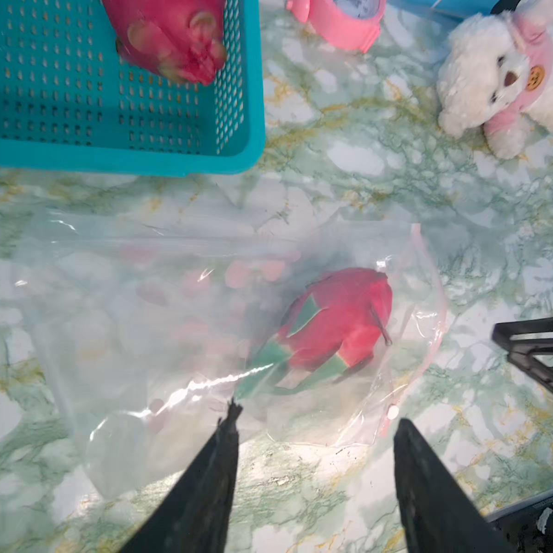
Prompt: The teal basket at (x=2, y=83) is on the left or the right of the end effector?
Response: left

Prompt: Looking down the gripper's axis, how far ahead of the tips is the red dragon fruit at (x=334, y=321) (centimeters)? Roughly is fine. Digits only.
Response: 17

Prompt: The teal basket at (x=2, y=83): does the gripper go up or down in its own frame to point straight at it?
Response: up

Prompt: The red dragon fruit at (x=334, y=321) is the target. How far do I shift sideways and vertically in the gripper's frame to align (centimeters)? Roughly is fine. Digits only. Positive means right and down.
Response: (+2, +9)

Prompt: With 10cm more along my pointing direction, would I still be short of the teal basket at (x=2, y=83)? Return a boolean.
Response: true

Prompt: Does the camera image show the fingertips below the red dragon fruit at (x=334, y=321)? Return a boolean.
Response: true

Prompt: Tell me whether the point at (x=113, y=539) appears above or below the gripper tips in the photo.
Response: below

